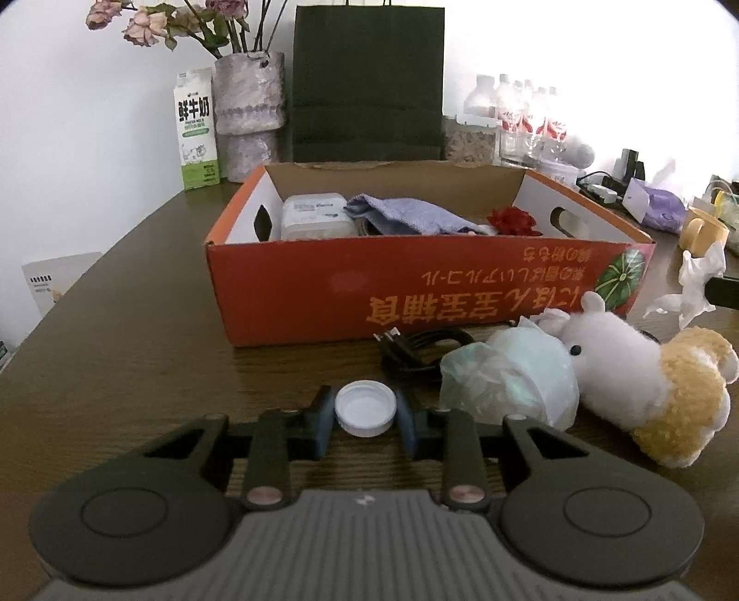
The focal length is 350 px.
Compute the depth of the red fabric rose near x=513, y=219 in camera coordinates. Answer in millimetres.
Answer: 334
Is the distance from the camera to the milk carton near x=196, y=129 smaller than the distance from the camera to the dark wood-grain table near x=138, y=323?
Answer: No
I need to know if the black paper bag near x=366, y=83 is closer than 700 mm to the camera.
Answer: Yes
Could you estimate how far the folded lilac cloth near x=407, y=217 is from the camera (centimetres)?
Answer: 26.4
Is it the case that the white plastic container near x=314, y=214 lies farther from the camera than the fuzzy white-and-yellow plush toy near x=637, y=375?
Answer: Yes
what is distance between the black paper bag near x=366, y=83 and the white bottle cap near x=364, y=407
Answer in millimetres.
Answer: 535
